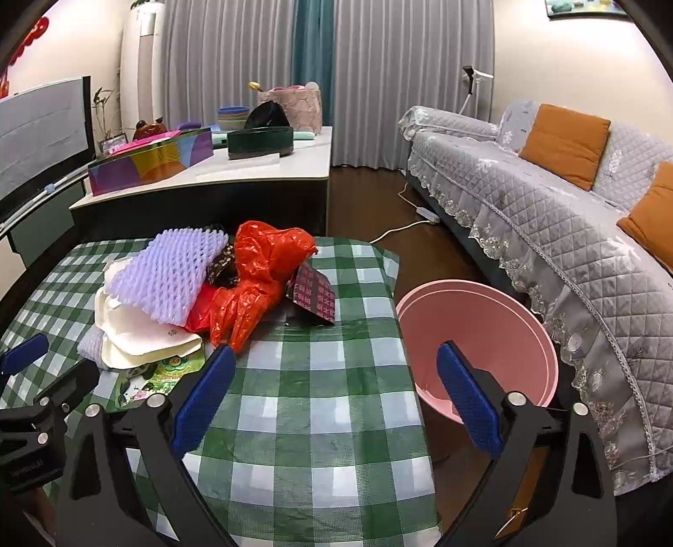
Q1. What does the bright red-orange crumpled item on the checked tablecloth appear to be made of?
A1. It appears to be made of thin, shiny plastic.

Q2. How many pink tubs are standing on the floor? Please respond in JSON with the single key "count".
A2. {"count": 1}

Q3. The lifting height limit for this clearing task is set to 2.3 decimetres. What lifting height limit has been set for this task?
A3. The lifting height limit is set to 2.3 decimetres.

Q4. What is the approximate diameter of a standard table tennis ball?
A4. About 40 millimetres

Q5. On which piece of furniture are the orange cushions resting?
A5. The orange cushions are resting on the sofa.

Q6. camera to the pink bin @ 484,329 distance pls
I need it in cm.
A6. approx. 39.1 cm

